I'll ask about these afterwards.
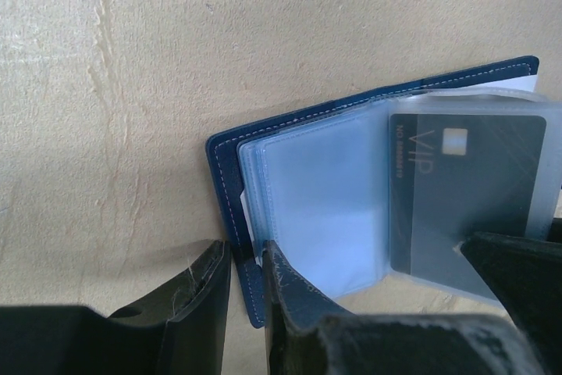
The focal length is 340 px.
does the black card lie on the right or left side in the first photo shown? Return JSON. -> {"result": "right"}
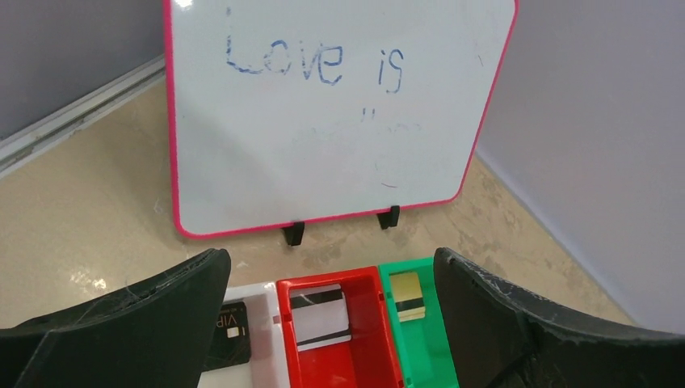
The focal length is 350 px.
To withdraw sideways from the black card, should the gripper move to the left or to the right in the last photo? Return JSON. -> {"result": "right"}
